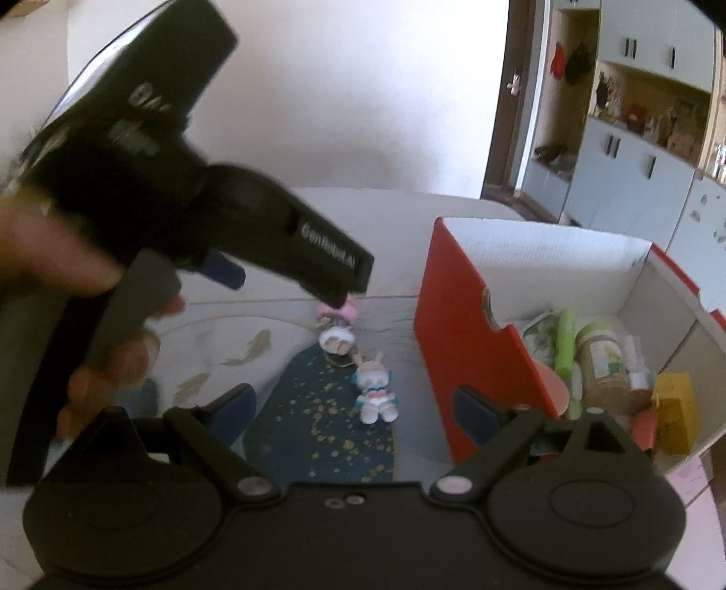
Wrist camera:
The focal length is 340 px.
Which is farther away in this picture, the doll located at column 338, row 333 or point column 601, row 420? the doll located at column 338, row 333
Where in the image do you see a green tube, and how far from the camera (in inches)? column 567, row 340, 9.5 in
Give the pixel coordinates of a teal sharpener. not in view
